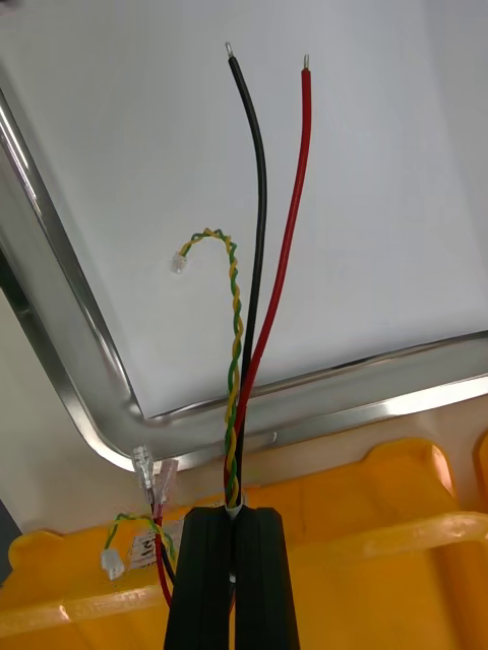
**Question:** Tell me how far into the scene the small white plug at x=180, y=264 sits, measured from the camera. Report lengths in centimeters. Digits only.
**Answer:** 20.3

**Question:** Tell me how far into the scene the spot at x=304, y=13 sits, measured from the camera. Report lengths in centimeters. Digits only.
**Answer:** 16.5

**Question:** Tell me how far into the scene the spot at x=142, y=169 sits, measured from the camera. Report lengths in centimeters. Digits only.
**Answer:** 19.0

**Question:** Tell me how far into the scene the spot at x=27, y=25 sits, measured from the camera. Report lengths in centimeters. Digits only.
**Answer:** 17.3

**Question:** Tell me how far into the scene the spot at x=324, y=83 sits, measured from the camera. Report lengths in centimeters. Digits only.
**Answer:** 17.3

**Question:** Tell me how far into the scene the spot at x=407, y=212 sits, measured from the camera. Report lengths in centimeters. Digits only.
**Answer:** 18.7

